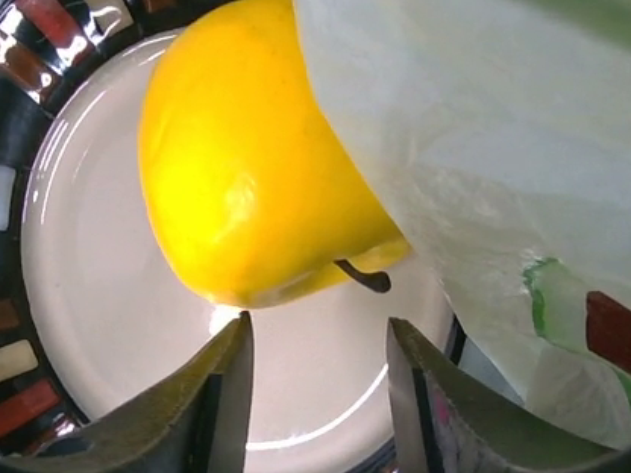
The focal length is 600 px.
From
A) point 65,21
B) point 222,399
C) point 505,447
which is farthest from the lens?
point 65,21

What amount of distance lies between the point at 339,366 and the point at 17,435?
12.6cm

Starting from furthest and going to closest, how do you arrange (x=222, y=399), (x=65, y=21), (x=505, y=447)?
(x=65, y=21), (x=222, y=399), (x=505, y=447)

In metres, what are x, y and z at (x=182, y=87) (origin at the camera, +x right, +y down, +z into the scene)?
(-0.030, -0.034, 0.136)

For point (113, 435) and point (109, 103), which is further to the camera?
point (109, 103)

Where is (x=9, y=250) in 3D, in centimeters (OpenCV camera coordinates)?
(-11.4, 0.5, 22.2)

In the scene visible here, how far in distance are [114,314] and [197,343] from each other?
35 millimetres

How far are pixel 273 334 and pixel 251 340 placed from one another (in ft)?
0.207

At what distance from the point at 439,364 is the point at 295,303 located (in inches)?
3.59

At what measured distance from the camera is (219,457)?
0.096m

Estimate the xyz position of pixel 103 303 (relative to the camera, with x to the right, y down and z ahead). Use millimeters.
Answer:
(-78, 25, 219)

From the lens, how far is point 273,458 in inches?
7.99

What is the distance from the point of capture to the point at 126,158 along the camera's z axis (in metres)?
0.208

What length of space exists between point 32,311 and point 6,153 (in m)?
0.059

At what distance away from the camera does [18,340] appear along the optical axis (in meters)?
0.224

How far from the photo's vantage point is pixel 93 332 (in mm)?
222

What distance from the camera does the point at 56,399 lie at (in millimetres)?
223

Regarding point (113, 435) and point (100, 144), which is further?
point (100, 144)

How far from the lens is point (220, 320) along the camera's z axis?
20.7 centimetres

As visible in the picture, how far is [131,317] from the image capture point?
0.711 ft

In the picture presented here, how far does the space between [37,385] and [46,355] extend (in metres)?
0.012

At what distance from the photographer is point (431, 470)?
8.2cm
